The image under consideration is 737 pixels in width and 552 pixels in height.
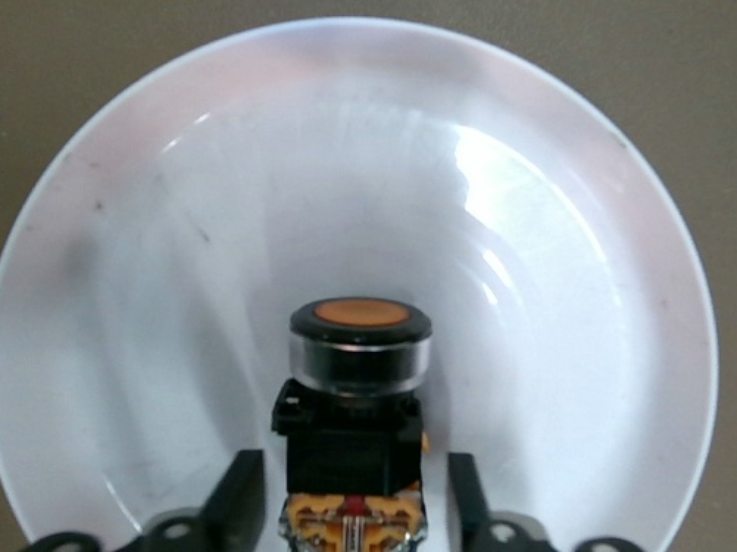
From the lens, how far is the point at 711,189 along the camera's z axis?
150 mm

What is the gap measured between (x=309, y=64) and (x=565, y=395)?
10.7 centimetres

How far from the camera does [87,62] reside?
145mm

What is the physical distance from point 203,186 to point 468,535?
10.2cm

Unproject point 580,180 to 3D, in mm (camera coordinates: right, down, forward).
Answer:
(53, -24, 140)

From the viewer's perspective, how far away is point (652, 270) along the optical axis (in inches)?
5.61

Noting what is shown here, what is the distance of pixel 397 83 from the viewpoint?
13.7 cm

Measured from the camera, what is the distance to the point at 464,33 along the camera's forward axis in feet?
0.477

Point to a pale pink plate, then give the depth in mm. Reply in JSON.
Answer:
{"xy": [143, 261], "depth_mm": 148}

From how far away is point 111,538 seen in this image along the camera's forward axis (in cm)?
15.6

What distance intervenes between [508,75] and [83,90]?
0.347 ft

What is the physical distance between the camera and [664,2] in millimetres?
143

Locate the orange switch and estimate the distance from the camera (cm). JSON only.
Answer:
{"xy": [358, 393], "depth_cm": 12.9}

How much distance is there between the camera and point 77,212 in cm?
14.2

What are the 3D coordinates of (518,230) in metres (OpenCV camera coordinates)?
(0.039, -0.012, 0.145)

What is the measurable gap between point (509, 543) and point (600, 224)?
8.0 cm
